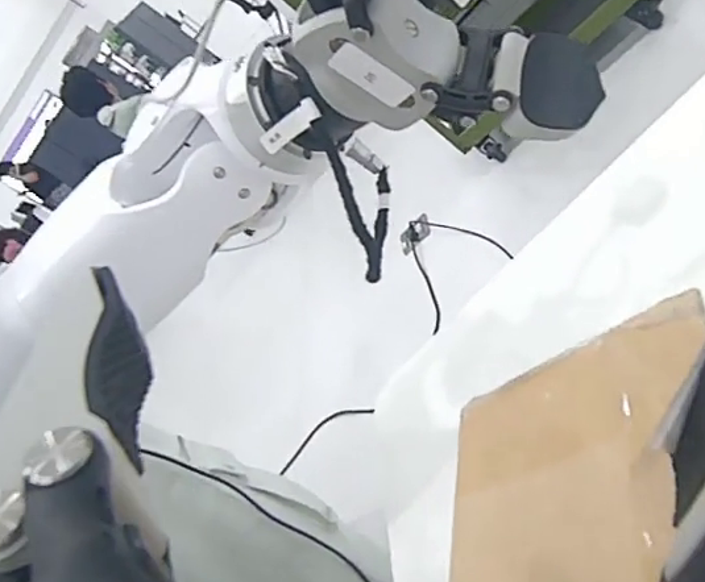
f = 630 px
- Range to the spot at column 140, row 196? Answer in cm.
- 39.4cm
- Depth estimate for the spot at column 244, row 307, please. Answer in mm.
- 2884mm
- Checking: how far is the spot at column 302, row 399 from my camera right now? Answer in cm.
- 204.6cm
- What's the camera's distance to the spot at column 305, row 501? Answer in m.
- 0.786m
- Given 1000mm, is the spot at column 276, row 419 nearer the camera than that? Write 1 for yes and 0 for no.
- 0
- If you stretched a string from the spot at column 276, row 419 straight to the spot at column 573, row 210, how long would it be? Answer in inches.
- 69.5in
